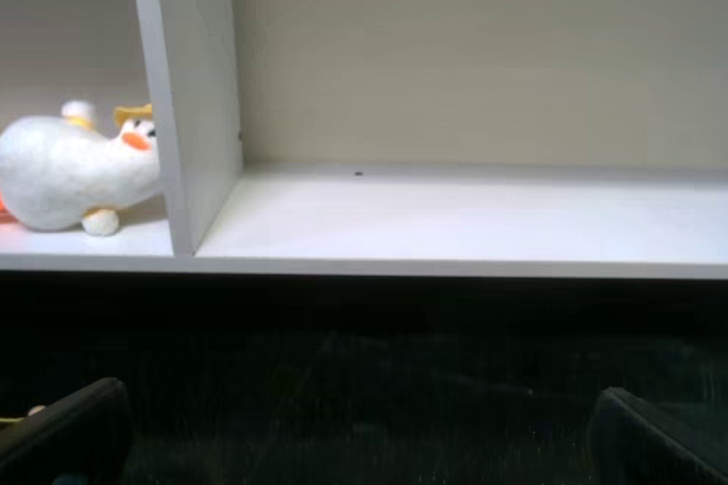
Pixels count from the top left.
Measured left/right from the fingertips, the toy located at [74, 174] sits 19.7 cm to the left.
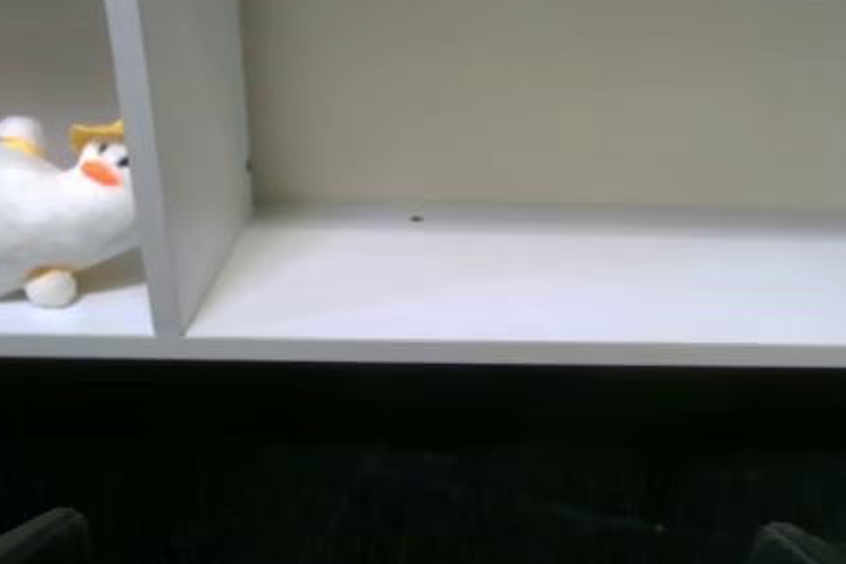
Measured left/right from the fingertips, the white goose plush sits 19.7 cm to the left.
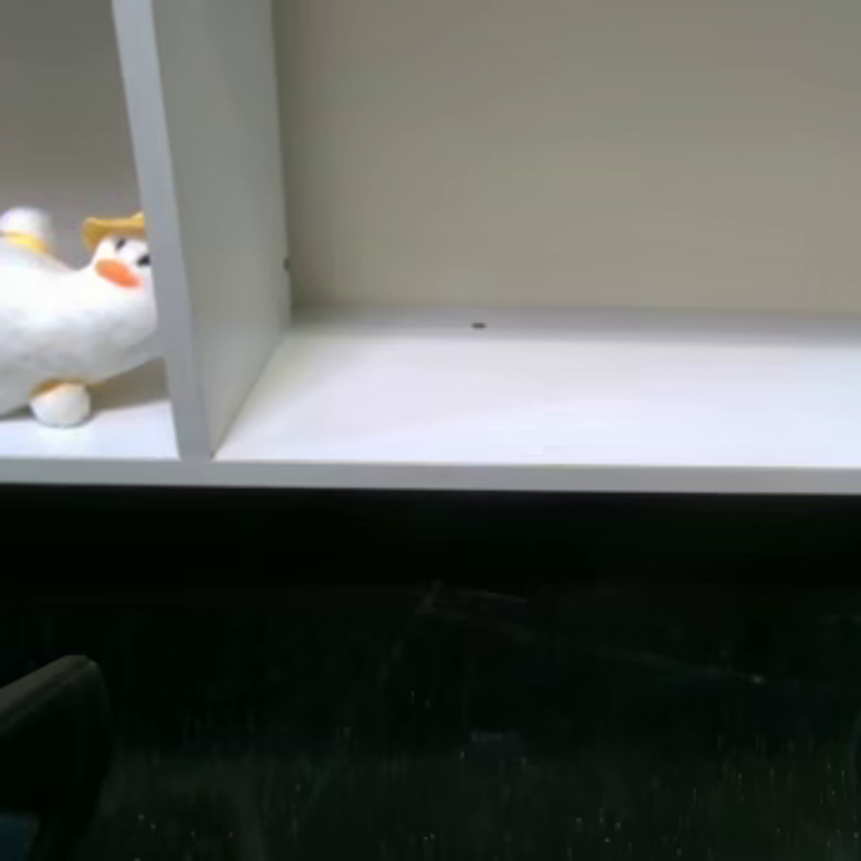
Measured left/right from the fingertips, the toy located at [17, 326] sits 19.7 cm to the left.
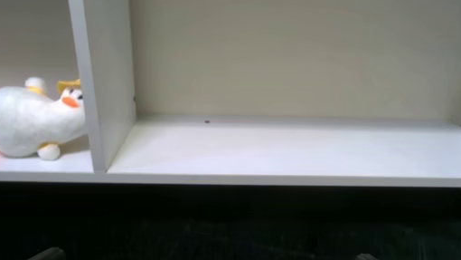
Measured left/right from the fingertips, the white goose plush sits 19.7 cm to the left.
